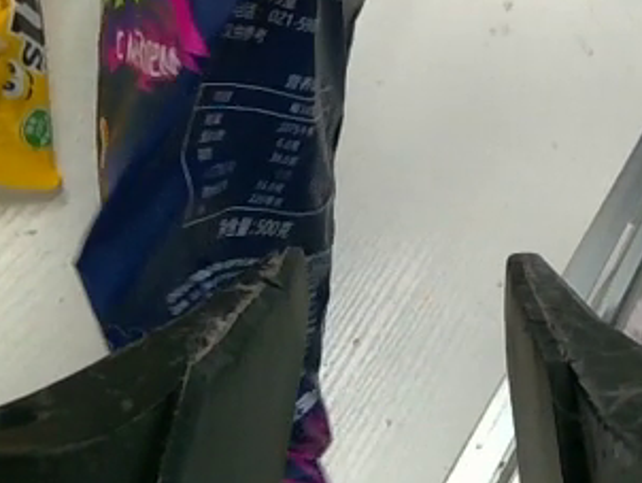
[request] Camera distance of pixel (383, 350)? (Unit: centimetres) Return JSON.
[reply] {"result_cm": 37.8}
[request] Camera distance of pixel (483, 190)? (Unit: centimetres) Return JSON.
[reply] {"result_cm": 41.3}
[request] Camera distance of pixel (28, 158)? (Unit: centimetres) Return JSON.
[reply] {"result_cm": 33.1}
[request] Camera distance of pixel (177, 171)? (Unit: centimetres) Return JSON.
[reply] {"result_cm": 19.5}
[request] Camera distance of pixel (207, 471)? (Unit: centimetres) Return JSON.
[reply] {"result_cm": 10.0}
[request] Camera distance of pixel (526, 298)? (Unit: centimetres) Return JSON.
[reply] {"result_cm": 12.0}
